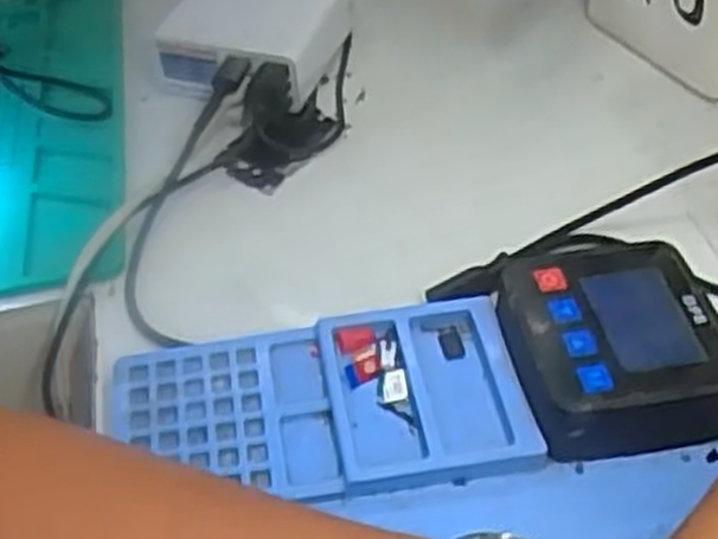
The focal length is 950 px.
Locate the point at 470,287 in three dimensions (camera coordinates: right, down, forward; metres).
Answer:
(0.044, 0.006, 0.394)

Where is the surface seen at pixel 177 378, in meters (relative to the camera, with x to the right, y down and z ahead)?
(-0.071, 0.041, 0.372)

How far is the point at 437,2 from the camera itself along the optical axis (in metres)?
0.591

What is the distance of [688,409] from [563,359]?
0.042 m

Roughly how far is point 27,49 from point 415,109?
0.249 metres

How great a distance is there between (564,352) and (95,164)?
0.866ft

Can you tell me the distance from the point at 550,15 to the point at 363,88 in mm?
125

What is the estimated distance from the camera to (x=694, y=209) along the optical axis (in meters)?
0.441

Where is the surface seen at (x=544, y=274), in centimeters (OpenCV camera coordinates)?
(6.8, 0.0, 36.8)

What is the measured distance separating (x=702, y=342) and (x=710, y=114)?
184mm

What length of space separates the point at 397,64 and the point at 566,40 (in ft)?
0.311

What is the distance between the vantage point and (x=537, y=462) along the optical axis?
346 mm

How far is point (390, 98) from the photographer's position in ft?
1.706

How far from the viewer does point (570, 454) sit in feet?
1.139

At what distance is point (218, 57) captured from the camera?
19.27 inches

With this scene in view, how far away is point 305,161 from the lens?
1.553 ft

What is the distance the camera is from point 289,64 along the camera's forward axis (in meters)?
0.472

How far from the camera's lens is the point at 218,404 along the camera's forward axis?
365 mm
